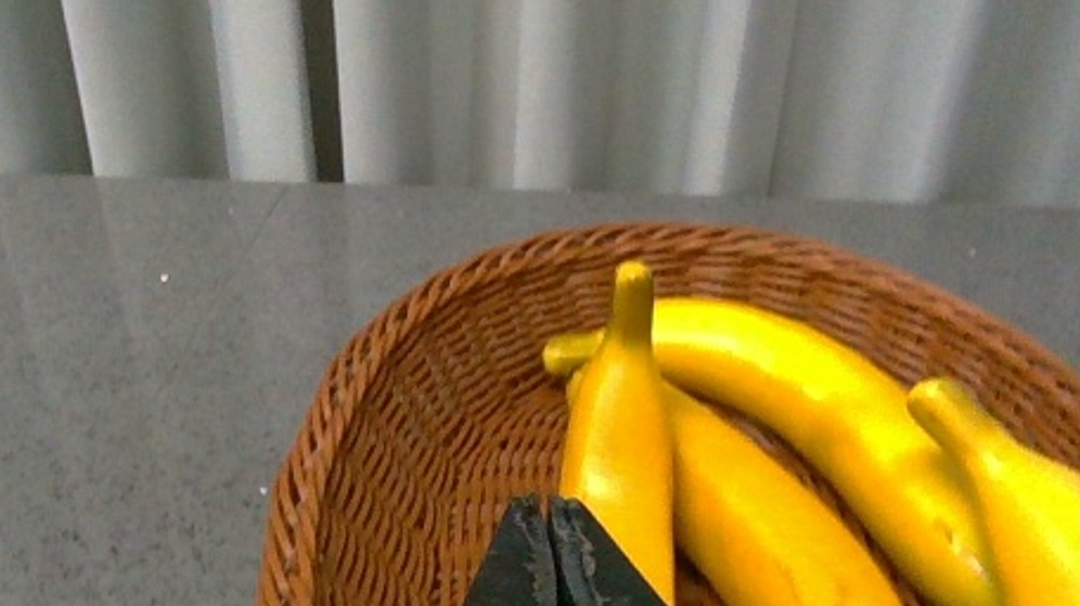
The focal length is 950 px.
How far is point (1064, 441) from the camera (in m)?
0.306
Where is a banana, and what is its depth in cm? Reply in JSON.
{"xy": [742, 356], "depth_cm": 37.1}
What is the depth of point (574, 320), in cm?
40.8
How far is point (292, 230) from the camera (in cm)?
57.0
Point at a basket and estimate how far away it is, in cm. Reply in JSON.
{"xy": [436, 420], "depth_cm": 35.9}
